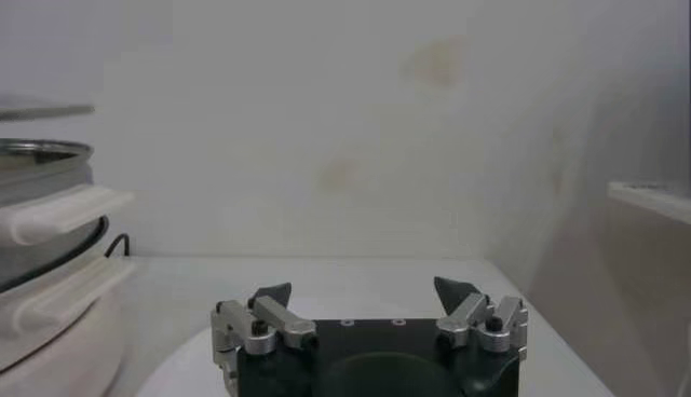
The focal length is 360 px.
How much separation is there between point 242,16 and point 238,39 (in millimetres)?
31

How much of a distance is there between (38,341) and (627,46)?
783 millimetres

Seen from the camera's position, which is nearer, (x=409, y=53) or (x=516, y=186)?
(x=409, y=53)

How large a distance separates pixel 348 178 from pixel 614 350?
640 mm

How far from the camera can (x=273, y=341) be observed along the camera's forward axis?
0.466 feet

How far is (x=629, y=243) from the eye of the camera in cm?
63.6

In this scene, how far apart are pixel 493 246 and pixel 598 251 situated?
198mm

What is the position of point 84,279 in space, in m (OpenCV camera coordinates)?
(-0.199, 0.056, 0.266)

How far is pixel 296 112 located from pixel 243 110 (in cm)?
8.1

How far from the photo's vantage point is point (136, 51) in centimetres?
51.3

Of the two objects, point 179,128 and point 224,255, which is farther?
point 224,255

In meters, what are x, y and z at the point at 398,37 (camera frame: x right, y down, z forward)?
(0.075, -0.247, 0.521)

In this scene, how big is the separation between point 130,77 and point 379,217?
43.9cm

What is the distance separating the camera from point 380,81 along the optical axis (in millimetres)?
539

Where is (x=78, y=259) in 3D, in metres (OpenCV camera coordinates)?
(-0.212, 0.043, 0.277)

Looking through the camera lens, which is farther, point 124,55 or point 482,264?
point 482,264

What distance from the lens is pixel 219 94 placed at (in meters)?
0.54

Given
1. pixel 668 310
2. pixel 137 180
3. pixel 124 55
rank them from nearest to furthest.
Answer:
pixel 124 55, pixel 137 180, pixel 668 310

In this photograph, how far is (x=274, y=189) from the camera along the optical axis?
582 millimetres

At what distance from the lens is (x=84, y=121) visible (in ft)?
1.78

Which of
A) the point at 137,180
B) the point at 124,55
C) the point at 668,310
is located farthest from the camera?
the point at 668,310

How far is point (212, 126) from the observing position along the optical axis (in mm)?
549

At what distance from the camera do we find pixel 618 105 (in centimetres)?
56.3
